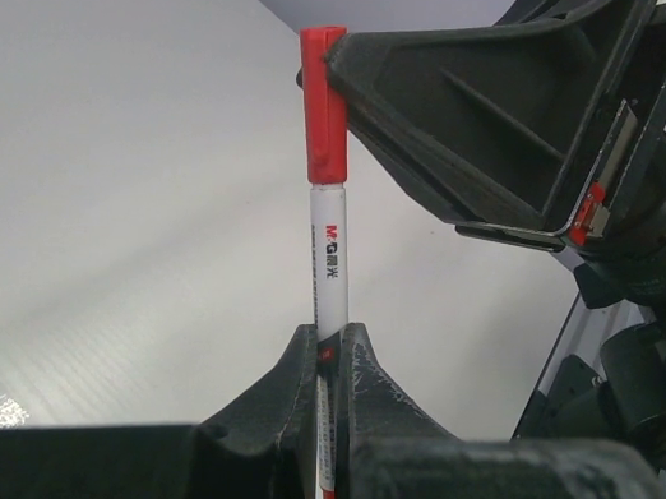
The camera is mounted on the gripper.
The spot at pixel (54, 64) sits 45.6 cm from the camera.
The spot at pixel (163, 403) sits 30.7 cm from the camera.
The spot at pixel (646, 417) sits 30.5 cm from the camera.
The spot at pixel (13, 81) sits 42.3 cm from the camera.
